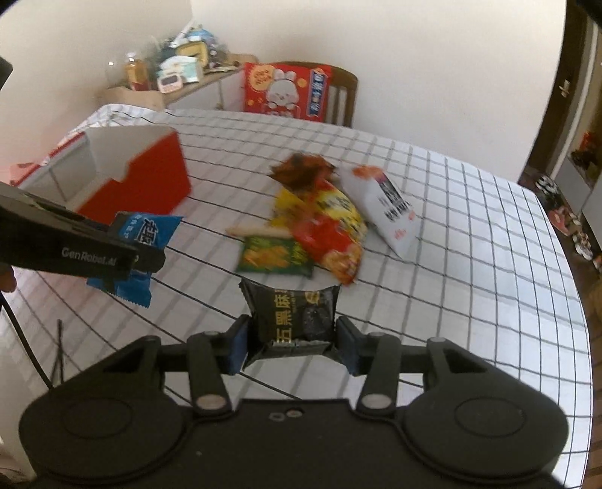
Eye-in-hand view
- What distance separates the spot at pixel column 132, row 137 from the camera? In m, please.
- Depth: 0.361 m.
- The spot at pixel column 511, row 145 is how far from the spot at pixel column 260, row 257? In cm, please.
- The distance is about 120.8 cm.
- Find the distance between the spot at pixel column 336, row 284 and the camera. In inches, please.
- It's 11.5 in away.
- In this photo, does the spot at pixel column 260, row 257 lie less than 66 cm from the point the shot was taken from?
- yes
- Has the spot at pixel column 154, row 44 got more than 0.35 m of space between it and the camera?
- yes
